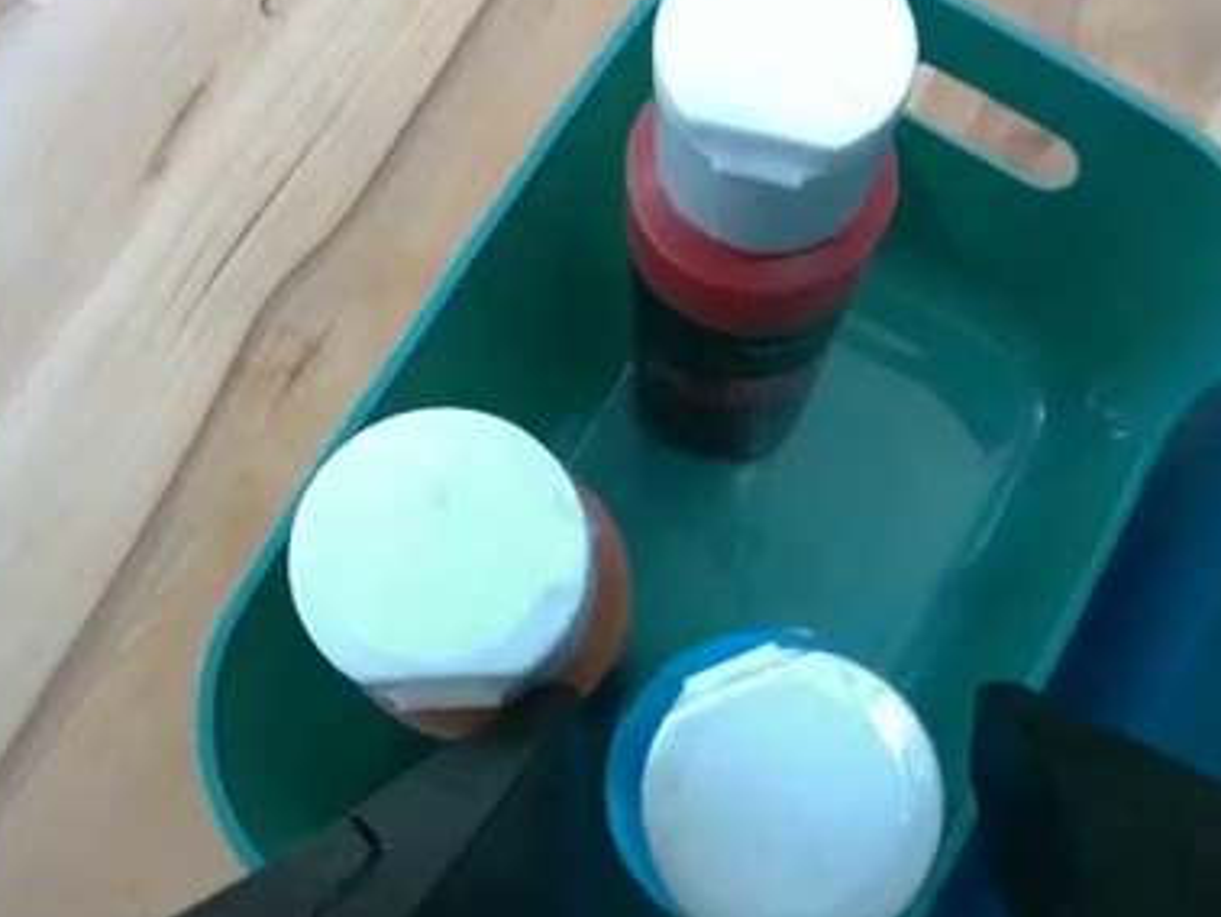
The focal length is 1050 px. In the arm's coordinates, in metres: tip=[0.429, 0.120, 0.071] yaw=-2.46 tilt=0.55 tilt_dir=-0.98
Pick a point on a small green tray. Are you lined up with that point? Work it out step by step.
Small green tray: at (1061, 305)
Spot straight below the gripper: (783, 722)
Offset right in the picture ≈ 0.062 m
Offset up in the picture ≈ 0.076 m
Picture right, in the arm's axes = (cos(yaw), sin(yaw)) = (cos(-2.46), sin(-2.46)) = (-0.777, -0.630)
Picture up, in the arm's axes = (-sin(yaw), cos(yaw)) = (0.630, -0.777)
Move = offset right × picture right + offset up × picture up = 0.062 × (-0.777, -0.630) + 0.076 × (0.630, -0.777) = (0.000, -0.098) m
New position = tip + move = (0.429, 0.120) + (0.000, -0.098) = (0.429, 0.022) m
Distance to move = √(0.000² + (-0.098)²) = 0.098 m
Lined up (within 0.02 m)? 0.098 ≥ 0.02, so no
